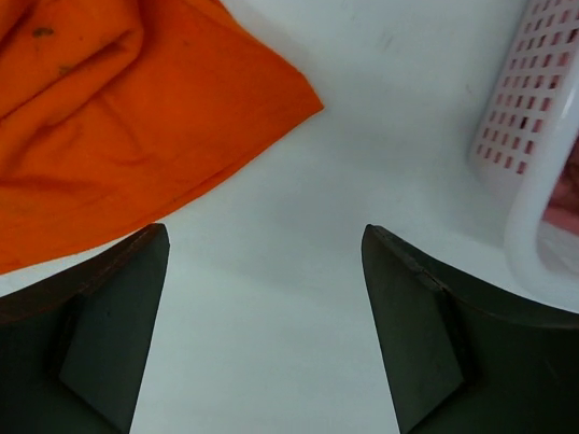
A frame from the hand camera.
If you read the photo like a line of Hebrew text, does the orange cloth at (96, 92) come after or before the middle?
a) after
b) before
a
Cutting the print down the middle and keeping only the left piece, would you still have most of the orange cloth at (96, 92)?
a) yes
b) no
a
